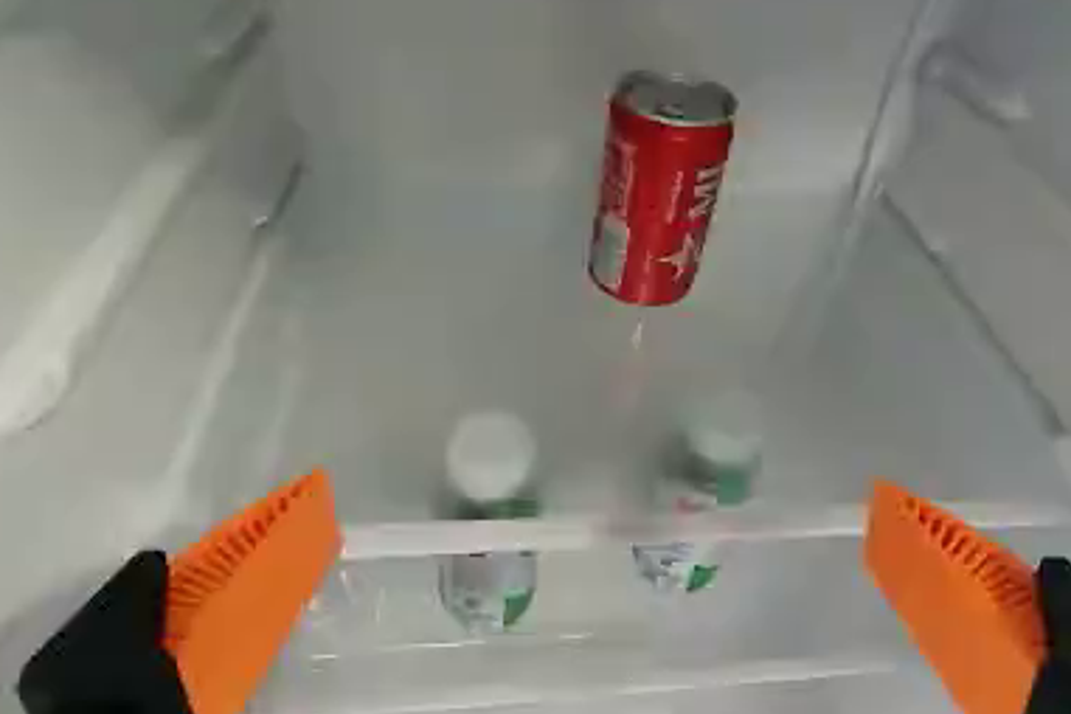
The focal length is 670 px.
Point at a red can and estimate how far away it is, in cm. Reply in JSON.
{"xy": [667, 119], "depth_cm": 28.9}
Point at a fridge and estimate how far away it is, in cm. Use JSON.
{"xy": [167, 7], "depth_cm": 24.5}
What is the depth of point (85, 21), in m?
0.20
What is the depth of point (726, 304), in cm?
52.5
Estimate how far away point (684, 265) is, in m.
0.34
